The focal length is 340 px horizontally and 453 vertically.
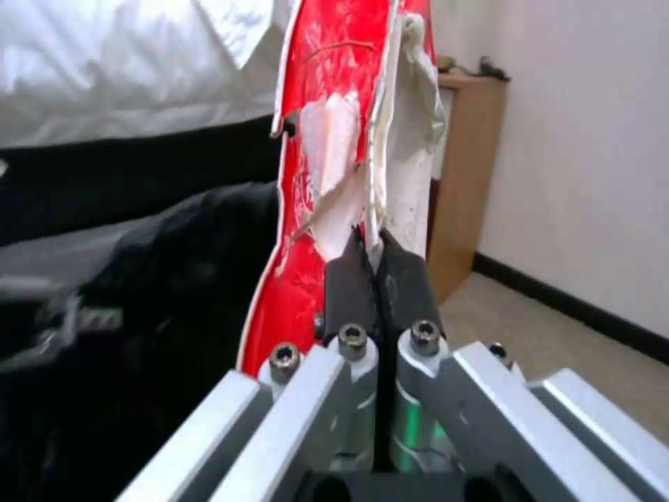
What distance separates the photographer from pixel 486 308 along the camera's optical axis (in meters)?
0.919

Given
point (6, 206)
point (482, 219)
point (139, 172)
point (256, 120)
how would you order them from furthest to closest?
point (482, 219) → point (256, 120) → point (139, 172) → point (6, 206)

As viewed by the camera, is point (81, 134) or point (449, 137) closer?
point (81, 134)

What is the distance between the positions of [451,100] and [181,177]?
0.600m

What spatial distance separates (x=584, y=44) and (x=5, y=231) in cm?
122.6

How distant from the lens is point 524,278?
97.4 centimetres

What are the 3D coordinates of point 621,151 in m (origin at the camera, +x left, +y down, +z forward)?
(-0.670, -0.176, 0.792)

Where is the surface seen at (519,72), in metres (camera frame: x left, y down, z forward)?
(-0.495, -0.362, 0.907)

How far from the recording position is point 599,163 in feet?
2.698

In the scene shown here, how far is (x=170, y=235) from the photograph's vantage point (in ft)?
0.892

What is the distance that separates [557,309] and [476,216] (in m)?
0.287

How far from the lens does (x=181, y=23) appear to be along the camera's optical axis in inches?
25.37

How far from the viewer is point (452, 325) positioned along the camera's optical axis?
0.854 metres

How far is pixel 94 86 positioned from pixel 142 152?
0.126 m

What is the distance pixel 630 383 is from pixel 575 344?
0.113m

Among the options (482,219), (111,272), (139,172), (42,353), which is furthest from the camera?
(482,219)

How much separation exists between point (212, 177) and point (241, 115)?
5.16 inches

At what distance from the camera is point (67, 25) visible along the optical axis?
53.0 cm

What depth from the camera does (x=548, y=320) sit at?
89.4 cm

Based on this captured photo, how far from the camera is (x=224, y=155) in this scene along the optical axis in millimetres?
816

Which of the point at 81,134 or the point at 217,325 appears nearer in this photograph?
the point at 217,325

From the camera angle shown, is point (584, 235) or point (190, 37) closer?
point (190, 37)

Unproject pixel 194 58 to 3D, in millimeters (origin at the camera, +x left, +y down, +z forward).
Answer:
(278, -287, 672)
